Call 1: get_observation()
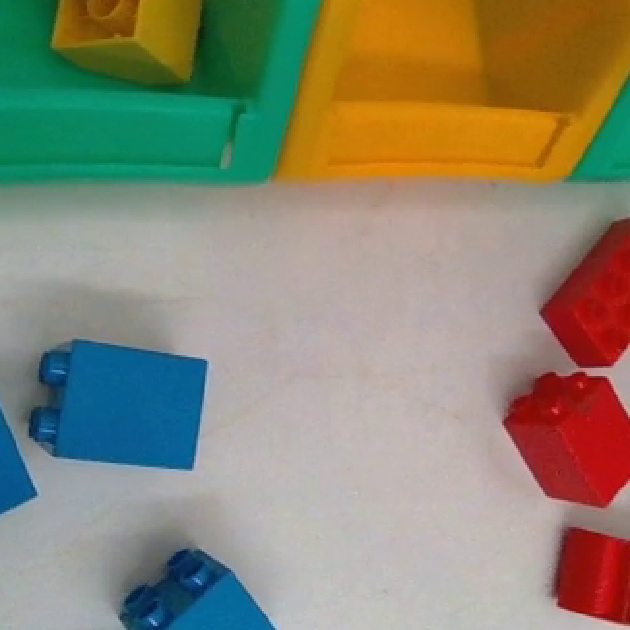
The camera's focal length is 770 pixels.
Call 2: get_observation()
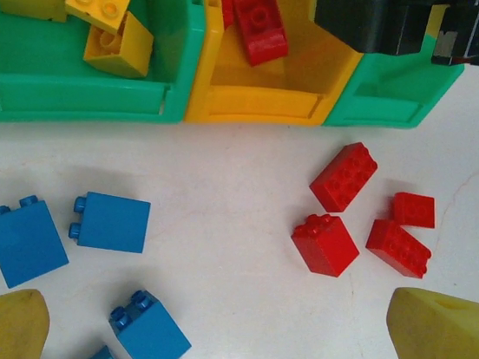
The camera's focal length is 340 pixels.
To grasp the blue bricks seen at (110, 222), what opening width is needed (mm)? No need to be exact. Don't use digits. thirty-eight millimetres
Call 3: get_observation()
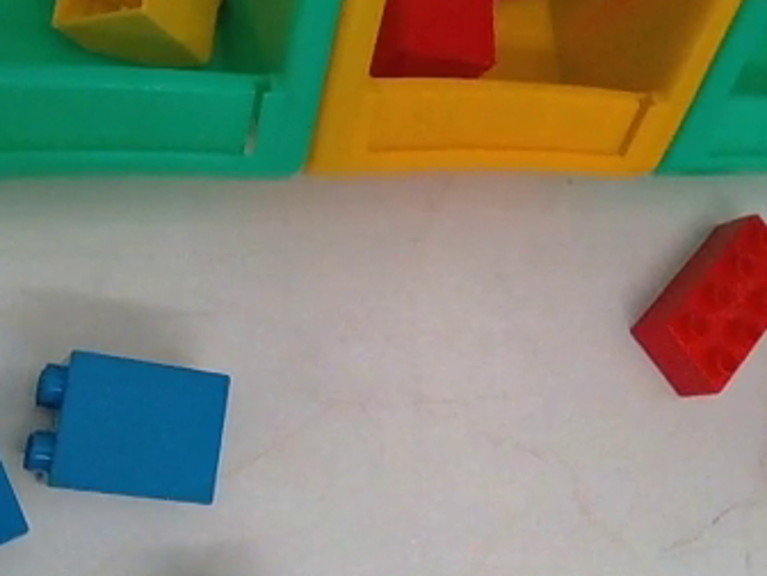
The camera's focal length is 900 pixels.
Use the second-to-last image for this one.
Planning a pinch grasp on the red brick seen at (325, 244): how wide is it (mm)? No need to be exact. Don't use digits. forty-two millimetres
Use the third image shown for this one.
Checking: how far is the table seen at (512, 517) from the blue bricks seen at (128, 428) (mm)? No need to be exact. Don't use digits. one hundred thirty-one millimetres
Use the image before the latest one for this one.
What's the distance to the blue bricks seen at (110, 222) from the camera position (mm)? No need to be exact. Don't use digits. two hundred two millimetres
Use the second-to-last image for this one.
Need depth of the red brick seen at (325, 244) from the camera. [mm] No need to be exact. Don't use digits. two hundred sixty-eight millimetres
